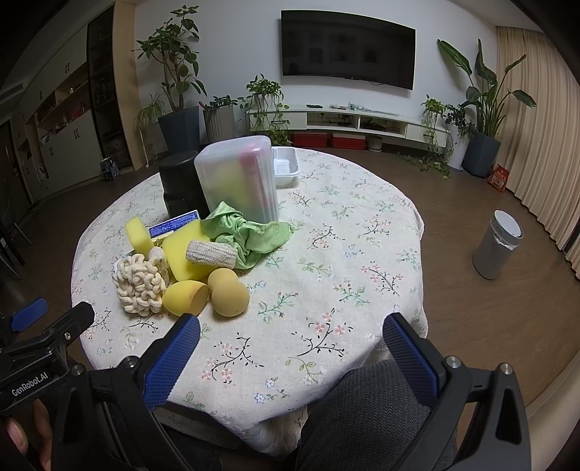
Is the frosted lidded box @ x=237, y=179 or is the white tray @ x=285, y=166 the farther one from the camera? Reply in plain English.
Looks like the white tray.
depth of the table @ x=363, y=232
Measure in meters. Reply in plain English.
It's 0.323 meters away.
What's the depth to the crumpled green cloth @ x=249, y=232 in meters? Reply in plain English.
The camera is 0.244 meters from the crumpled green cloth @ x=249, y=232.
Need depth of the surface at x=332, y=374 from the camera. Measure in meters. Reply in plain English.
0.179 meters.
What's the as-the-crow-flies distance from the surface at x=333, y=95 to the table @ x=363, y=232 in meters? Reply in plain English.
I get 2.114 meters.
